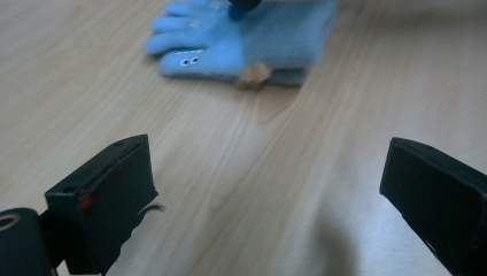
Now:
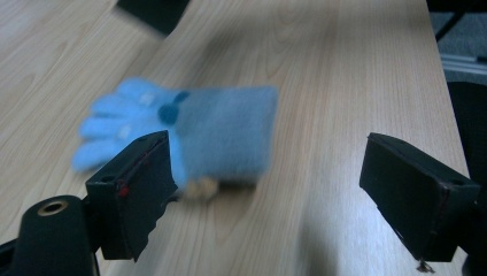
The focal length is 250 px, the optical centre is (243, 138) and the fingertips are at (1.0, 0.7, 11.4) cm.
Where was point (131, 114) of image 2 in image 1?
[201, 15]
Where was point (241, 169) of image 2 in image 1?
[295, 56]
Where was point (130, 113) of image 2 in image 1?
[199, 14]
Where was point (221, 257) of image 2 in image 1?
[261, 132]
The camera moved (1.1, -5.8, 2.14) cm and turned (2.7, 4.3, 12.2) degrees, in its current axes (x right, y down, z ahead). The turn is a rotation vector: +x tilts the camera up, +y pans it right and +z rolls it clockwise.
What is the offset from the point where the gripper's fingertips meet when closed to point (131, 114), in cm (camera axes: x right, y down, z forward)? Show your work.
Match in image 1: (201, 15)
Lens distortion: small
Without the rotation = (201, 15) rotated by (-2.7, -4.3, -12.2) degrees = (159, 41)
Shift in y = 41 - 114 = -73 px
Pixels from centre = 41 - 138 = -97 px
Depth = (focal length * move down - pixels from centre * move ahead) / shift = (250 * (-5.8) - (-97) * 2.14) / (-73) = (-1450 - (-207.58)) / (-73) = -1242.42 / (-73) = 17.0 cm
Right of the camera = (x - centre x) * depth / focal length = (131 - 243) * 17.0 / 250 = -7.6 cm
Down from the camera = (y - centre y) * depth / focal length = (114 - 138) * 17.0 / 250 = -1.6 cm
Offset = (right, down, depth) - fingertips = (-7.6, -1.6, 17.0) - (1.0, 0.7, 11.4) = (-8.6, -2.3, 5.6) cm
If I closed now, would that point be between the fingertips? no
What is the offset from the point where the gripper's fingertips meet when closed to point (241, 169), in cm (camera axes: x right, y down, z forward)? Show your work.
Match in image 1: (295, 56)
Lens distortion: small
Without the rotation = (295, 56) rotated by (-2.7, -4.3, -12.2) degrees = (258, 63)
Shift in y = 63 - 169 = -106 px
Pixels from centre = 63 - 138 = -75 px
Depth = (focal length * move down - pixels from centre * move ahead) / shift = (250 * (-5.8) - (-75) * 2.14) / (-106) = (-1450 - (-160.5)) / (-106) = -1289.5 / (-106) = 12.2 cm
Right of the camera = (x - centre x) * depth / focal length = (241 - 243) * 12.2 / 250 = -0.1 cm
Down from the camera = (y - centre y) * depth / focal length = (169 - 138) * 12.2 / 250 = 1.5 cm
Offset = (right, down, depth) - fingertips = (-0.1, 1.5, 12.2) - (1.0, 0.7, 11.4) = (-1.1, 0.8, 0.8) cm
If I closed now, would that point be between the fingertips? maybe
